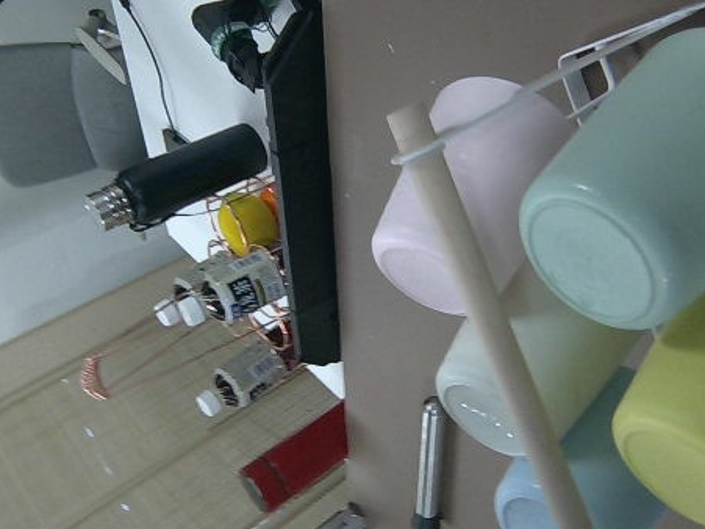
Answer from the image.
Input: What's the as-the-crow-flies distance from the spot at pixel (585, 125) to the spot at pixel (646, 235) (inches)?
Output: 2.0
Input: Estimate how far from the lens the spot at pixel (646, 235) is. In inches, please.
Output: 7.7
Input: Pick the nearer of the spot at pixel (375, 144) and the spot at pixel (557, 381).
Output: spot at pixel (557, 381)
